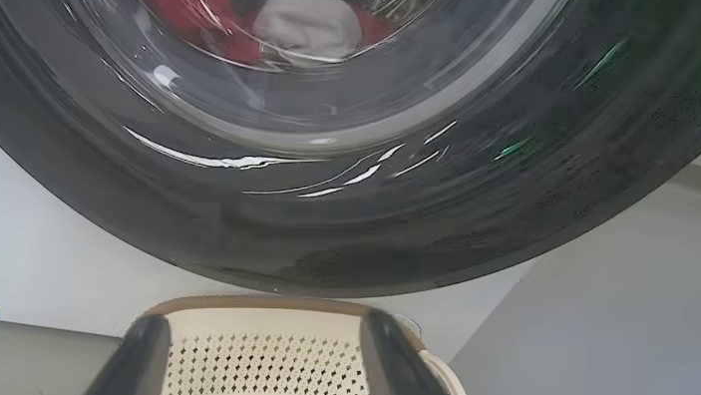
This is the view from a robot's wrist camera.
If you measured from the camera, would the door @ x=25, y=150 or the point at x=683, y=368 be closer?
door @ x=25, y=150
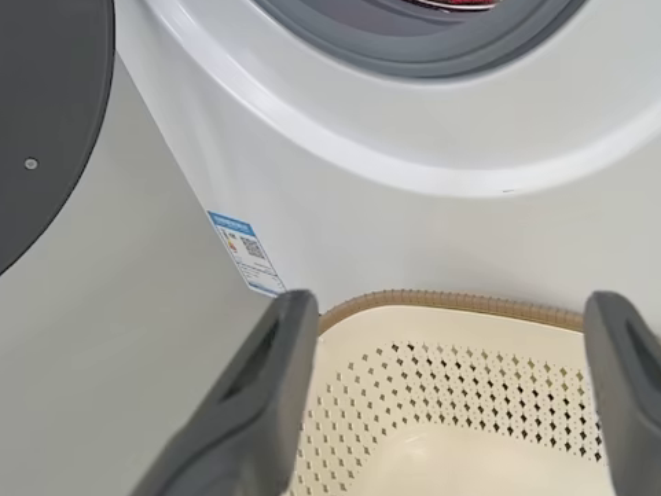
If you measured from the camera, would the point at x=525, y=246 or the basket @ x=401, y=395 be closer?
point at x=525, y=246
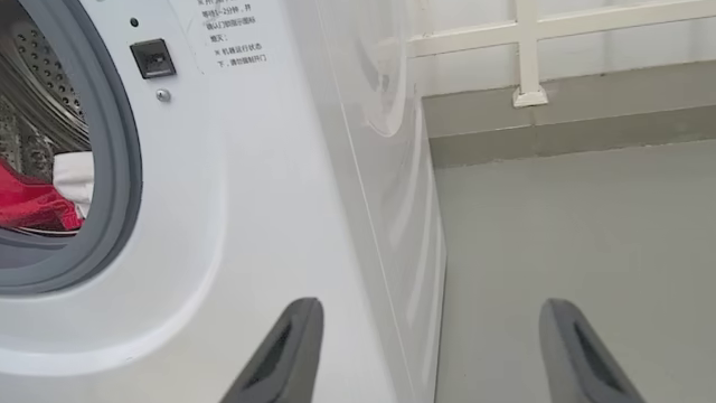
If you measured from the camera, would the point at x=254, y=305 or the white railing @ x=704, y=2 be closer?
point at x=254, y=305
